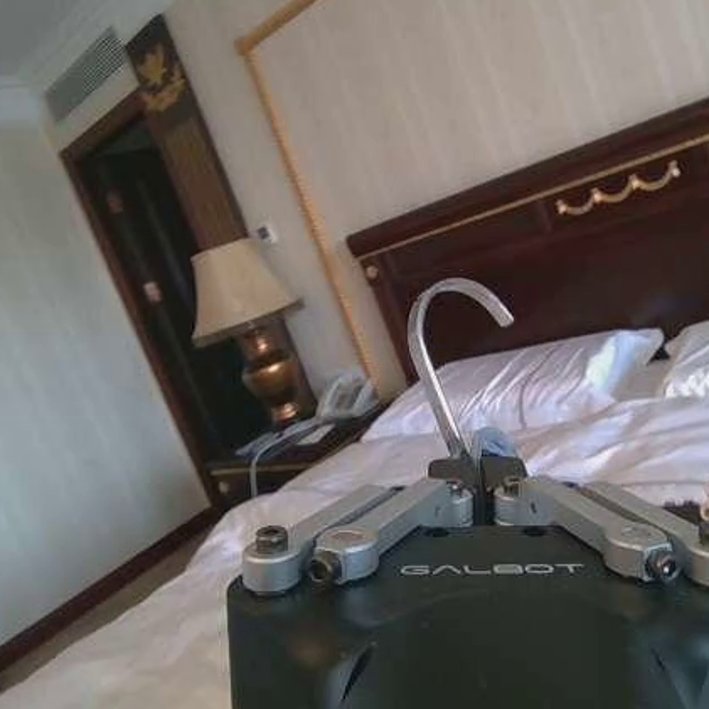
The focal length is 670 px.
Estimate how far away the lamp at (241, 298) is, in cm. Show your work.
True size ≈ 59.6 cm
Endpoints: (234, 241), (254, 394)
Size in pixels = √((254 − 234)² + (394 − 241)²) = 154 px
Depth = focal length × true size ÷ size in pixels = 670 × 59.6 ÷ 154 = 259.3 cm
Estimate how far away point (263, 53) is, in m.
2.415
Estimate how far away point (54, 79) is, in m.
3.213
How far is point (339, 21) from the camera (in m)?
2.186
